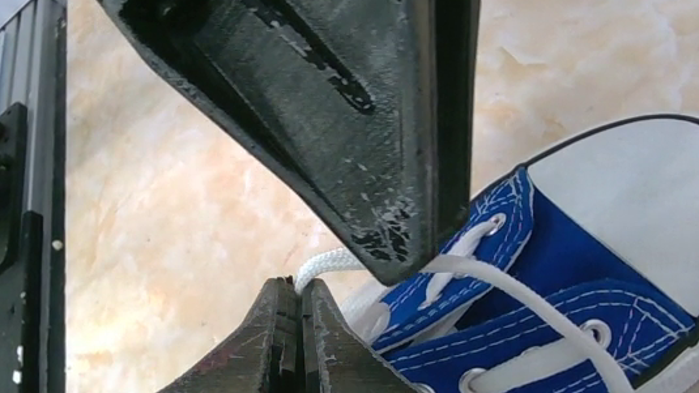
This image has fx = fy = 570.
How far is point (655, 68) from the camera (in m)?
0.221
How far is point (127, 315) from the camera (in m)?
0.333
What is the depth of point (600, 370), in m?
0.144
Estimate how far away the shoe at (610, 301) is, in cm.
17.1
